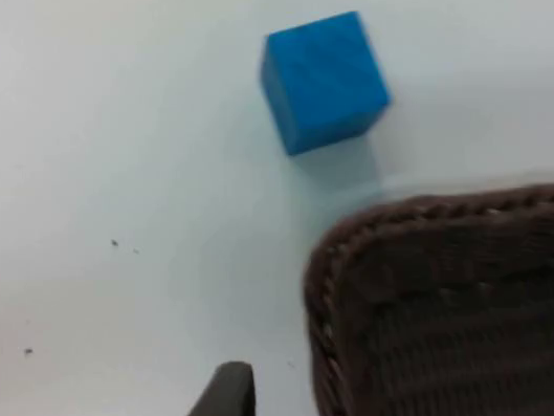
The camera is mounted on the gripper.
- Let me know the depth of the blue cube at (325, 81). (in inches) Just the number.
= 12.1
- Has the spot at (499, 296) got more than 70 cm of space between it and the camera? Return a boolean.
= False
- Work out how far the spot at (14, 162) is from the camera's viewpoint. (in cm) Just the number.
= 33.0
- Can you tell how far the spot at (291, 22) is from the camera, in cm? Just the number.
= 36.6
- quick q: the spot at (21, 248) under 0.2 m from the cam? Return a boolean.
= False
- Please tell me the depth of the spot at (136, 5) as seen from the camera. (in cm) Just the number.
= 35.6
